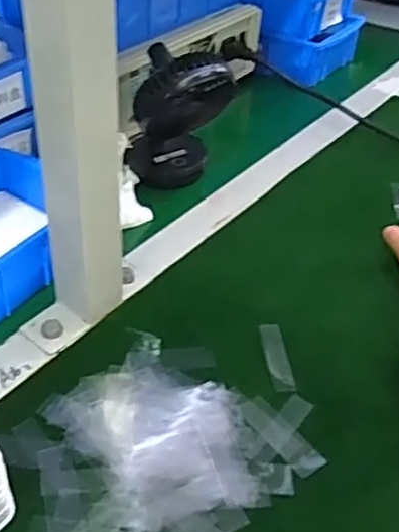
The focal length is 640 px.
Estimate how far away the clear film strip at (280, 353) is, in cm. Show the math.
Edge pixels: (266, 324), (286, 392)
True span ≈ 5.3 cm
Span in the image = √((286 − 266)² + (392 − 324)²) = 71 px
Distance from the camera = focal length × true span ÷ span in the image = 640 × 5.3 ÷ 71 = 47.8 cm
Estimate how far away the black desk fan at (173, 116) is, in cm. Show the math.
Edge pixels: (201, 51), (157, 189)
True span ≈ 14.7 cm
Span in the image = √((201 − 157)² + (189 − 51)²) = 145 px
Distance from the camera = focal length × true span ÷ span in the image = 640 × 14.7 ÷ 145 = 64.9 cm
